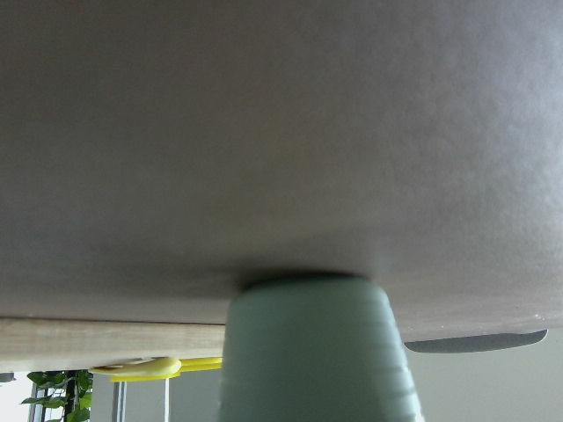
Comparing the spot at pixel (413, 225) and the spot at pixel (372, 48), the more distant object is the spot at pixel (413, 225).
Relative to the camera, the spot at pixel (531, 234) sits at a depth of 0.10 m.
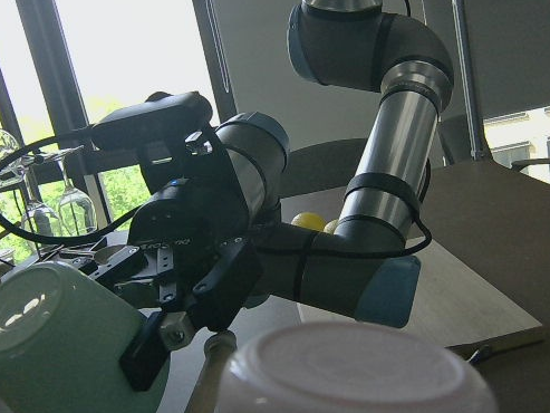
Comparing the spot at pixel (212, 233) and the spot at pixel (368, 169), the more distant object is the spot at pixel (368, 169).
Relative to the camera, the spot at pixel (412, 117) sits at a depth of 0.57 m.
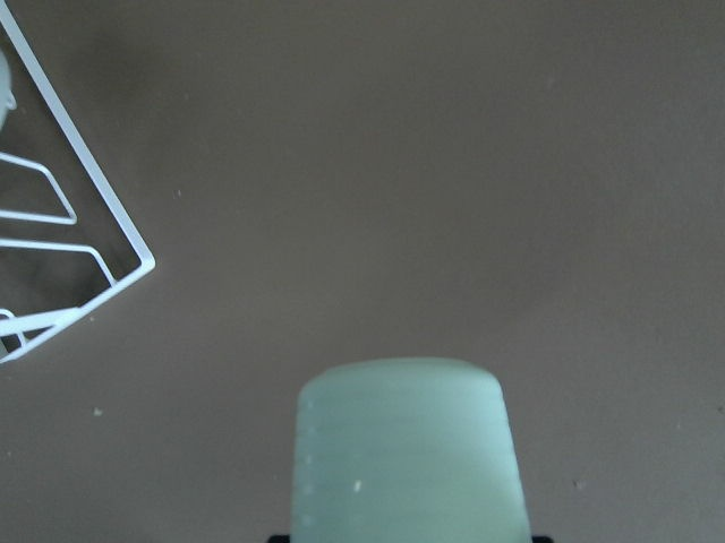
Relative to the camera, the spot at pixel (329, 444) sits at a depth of 0.12 m.
